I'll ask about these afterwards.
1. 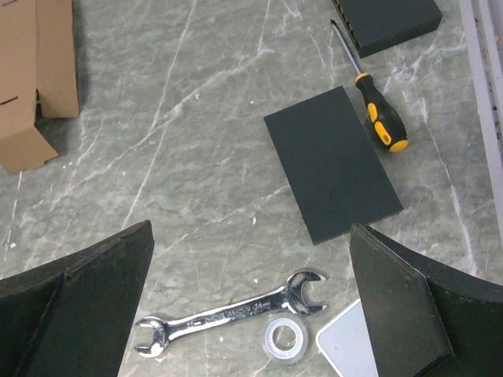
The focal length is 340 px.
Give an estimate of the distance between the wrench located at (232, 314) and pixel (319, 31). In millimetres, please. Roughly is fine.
369 mm

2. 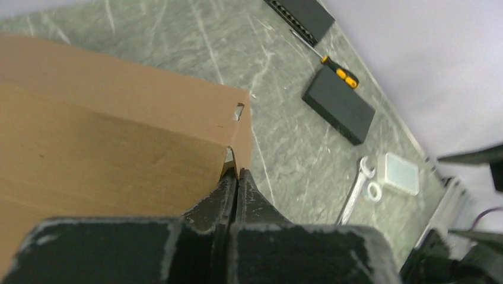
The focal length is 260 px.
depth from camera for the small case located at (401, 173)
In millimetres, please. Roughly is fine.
560 mm

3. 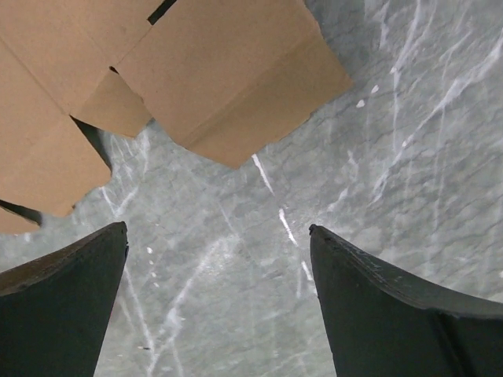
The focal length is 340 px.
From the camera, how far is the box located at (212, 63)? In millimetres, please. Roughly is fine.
158 mm

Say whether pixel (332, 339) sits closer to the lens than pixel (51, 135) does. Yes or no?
yes

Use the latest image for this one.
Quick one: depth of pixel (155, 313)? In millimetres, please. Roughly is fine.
265 mm

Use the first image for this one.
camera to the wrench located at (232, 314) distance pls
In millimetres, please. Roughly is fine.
371 mm

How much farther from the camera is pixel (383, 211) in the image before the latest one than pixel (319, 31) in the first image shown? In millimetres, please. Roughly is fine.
91 mm

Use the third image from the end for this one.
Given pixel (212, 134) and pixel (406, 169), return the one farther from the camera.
pixel (212, 134)

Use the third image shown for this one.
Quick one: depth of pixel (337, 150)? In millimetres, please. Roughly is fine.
209 mm

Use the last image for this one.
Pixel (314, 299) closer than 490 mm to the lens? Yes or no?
yes

